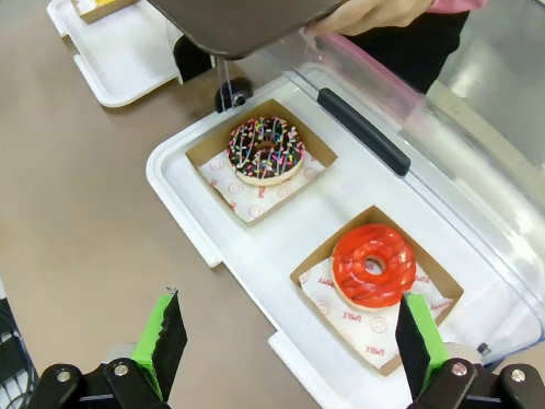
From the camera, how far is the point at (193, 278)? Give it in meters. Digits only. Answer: 0.441
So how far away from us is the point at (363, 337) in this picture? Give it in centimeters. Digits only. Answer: 39.6
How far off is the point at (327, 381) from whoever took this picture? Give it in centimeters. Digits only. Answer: 37.6
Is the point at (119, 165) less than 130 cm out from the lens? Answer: yes
